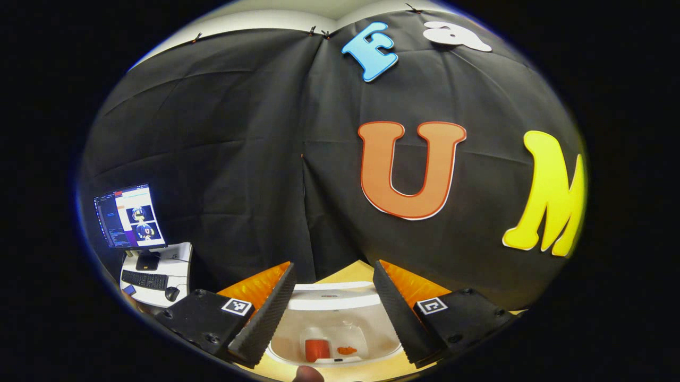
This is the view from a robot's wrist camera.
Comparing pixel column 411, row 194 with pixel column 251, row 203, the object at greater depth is pixel column 251, row 203.
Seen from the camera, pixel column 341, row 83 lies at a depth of 0.49 m.
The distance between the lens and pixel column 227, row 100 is 0.45 m.
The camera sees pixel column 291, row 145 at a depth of 0.62 m.
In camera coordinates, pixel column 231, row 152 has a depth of 0.53 m.
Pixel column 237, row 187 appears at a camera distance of 0.58 m.
